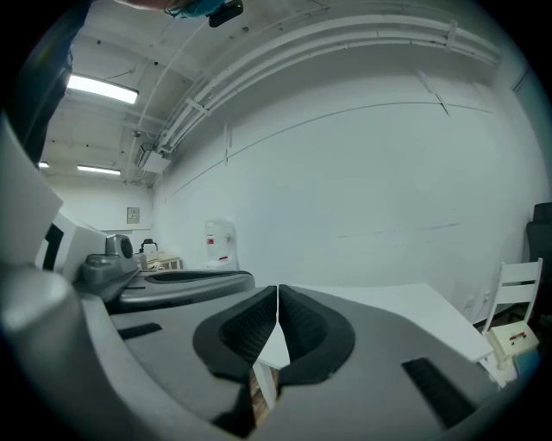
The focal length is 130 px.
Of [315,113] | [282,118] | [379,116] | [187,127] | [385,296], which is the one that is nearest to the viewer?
[385,296]

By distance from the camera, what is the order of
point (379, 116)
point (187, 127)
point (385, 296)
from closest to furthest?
point (385, 296) < point (379, 116) < point (187, 127)

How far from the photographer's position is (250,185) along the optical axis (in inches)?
52.79

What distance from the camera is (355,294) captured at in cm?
62.9

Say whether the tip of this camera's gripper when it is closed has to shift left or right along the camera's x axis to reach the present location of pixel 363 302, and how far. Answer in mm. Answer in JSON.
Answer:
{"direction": "right", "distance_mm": 446}

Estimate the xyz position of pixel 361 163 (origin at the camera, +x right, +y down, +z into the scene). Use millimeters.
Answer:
(633, -443, 839)

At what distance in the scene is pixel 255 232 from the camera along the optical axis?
51.62 inches

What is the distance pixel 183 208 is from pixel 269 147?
6.538ft

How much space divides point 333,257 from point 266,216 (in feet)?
2.309

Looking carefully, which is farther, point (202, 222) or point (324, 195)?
point (202, 222)

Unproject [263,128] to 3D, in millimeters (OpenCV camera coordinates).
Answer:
(-161, -1040, 1271)

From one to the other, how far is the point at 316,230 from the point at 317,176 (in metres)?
0.443

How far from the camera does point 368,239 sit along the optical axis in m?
0.829

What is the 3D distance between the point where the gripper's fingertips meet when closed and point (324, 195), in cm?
99.0

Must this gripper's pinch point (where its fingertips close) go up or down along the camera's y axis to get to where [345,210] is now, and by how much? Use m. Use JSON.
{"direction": "up", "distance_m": 0.137}

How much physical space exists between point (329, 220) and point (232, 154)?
54.67 inches

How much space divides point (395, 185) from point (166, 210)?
4.129 metres

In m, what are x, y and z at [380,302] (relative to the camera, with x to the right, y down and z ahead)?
(0.516, 0.407, 0.491)

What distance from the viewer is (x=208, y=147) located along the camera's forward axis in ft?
5.854

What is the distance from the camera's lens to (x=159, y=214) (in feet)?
9.921

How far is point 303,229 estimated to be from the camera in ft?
3.524

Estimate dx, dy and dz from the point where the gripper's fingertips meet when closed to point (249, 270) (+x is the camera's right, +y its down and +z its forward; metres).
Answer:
(-0.302, 0.485, 1.253)

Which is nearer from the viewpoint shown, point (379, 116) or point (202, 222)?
point (379, 116)

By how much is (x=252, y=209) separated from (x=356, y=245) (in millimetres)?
1006

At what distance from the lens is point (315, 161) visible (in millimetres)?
1013

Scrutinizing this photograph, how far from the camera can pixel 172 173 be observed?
251.1 centimetres

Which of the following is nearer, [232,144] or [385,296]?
[385,296]
